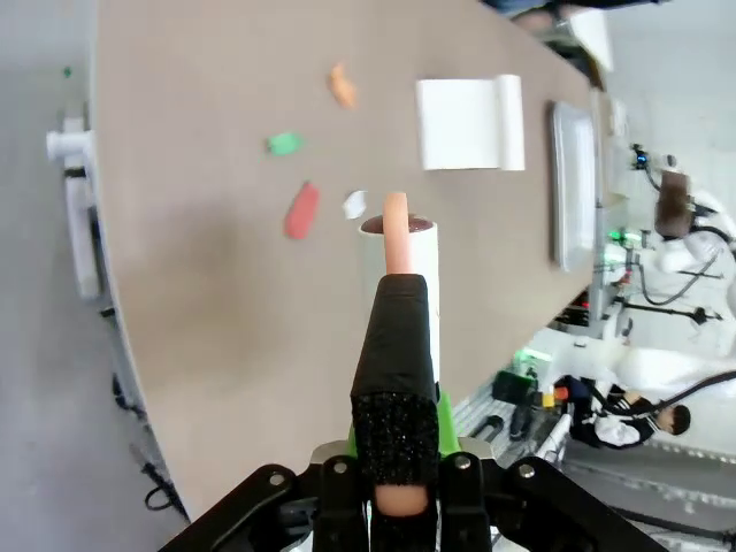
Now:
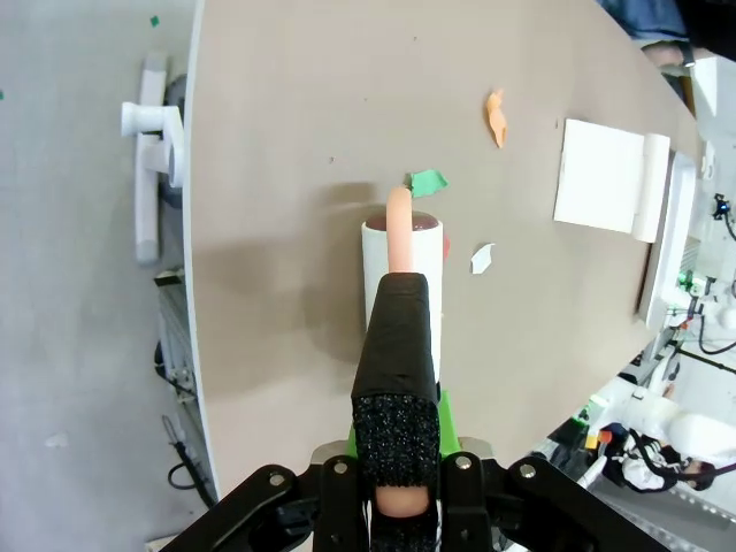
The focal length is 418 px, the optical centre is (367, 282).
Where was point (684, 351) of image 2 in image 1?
[632, 304]
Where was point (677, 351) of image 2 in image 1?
[625, 306]
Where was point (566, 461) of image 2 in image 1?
[527, 424]
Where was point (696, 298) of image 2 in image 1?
[630, 250]
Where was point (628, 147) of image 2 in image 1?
[480, 92]
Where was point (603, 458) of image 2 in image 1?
[566, 416]
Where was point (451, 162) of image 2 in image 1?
[306, 126]
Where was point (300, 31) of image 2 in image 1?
[168, 42]
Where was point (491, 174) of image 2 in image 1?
[348, 132]
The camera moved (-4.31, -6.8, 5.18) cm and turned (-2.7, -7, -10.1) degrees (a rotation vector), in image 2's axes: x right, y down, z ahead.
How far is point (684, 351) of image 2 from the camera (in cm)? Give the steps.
Match in image 1: (632, 304)
Lens distortion: too large to triangulate
Depth by eye ~ 202.1 cm
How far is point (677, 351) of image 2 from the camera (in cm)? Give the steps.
Match in image 1: (625, 306)
Lens distortion: too large to triangulate
Depth by eye ~ 201.2 cm
